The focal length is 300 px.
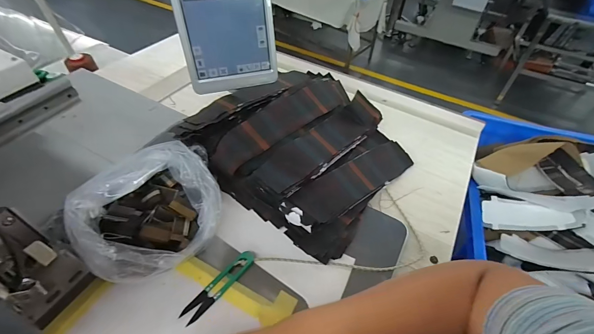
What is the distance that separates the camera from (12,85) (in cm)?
61.7

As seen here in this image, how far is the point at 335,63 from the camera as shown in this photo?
220.7 centimetres

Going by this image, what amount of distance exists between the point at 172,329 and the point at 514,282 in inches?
14.15

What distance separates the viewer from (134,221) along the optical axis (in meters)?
0.37

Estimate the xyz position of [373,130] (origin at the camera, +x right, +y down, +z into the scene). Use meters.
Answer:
(0.145, -0.068, 0.567)

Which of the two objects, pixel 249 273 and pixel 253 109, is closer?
pixel 249 273

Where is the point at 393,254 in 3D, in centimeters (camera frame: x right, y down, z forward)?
(13.6, 12.2, 41.7)

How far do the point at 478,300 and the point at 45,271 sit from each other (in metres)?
0.45

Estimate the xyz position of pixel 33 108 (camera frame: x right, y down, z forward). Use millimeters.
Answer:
(-417, -92, 503)

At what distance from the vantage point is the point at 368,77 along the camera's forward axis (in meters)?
2.17

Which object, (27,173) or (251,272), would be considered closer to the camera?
(251,272)

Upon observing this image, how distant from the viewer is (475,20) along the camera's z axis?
7.202 feet

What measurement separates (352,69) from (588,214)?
1.88 meters

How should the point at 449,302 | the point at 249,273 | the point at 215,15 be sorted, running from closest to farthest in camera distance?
the point at 449,302
the point at 249,273
the point at 215,15

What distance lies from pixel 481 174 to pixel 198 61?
20.56 inches

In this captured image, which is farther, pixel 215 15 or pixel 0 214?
pixel 215 15

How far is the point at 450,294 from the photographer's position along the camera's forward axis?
291 mm

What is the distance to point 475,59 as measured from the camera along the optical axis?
94.65 inches

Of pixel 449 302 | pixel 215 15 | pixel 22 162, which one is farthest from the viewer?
pixel 22 162

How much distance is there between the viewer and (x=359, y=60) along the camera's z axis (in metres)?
2.46

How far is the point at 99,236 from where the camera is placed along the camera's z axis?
0.35 metres

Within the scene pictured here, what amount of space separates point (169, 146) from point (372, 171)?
307mm

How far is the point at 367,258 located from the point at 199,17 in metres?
0.43
